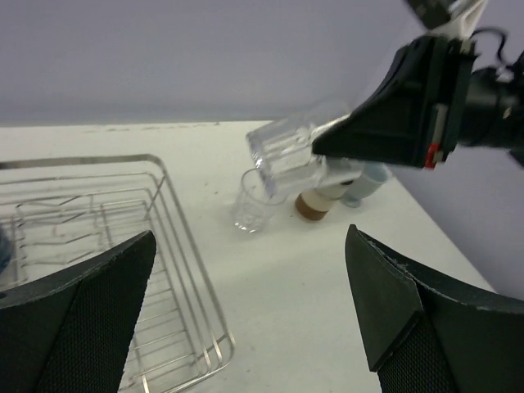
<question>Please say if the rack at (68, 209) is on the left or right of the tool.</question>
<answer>left</answer>
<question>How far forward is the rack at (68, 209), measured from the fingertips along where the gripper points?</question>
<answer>approx. 230 millimeters</answer>
